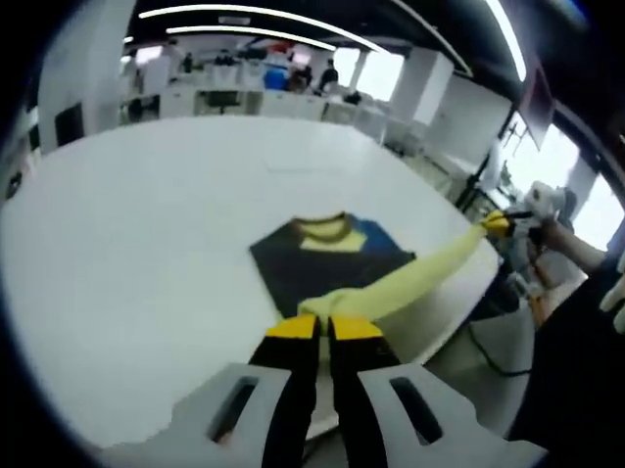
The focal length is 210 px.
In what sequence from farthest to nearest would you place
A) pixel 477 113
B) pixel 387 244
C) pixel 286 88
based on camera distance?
1. pixel 477 113
2. pixel 286 88
3. pixel 387 244

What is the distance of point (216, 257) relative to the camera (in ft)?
1.048

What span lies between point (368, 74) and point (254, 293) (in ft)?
20.490

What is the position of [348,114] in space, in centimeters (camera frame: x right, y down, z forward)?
(44.1, -151.9, 230.2)

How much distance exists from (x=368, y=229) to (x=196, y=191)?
40.8 cm

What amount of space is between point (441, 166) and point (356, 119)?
3.323 meters

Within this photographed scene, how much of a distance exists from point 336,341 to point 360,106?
3013 mm

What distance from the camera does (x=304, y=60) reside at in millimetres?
3849

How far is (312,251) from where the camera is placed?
37.7 cm

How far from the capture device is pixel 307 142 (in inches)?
31.69

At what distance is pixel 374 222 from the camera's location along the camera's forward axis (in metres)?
0.489

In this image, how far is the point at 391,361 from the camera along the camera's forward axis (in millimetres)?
65

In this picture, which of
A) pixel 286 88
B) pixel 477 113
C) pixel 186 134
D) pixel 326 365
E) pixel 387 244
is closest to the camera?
pixel 326 365

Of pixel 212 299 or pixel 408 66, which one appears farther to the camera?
pixel 408 66

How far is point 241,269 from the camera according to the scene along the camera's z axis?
12.53 inches

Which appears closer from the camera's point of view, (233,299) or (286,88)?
(233,299)

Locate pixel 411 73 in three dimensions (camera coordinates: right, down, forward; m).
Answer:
(2.093, -3.425, 3.089)

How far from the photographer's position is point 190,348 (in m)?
0.206

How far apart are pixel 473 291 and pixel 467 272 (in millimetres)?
66

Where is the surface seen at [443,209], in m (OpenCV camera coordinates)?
(0.519, -0.097, 0.708)

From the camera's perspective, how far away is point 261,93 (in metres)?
1.950

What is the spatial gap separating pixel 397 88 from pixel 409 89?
1.238 feet

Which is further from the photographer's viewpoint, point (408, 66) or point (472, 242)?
point (408, 66)
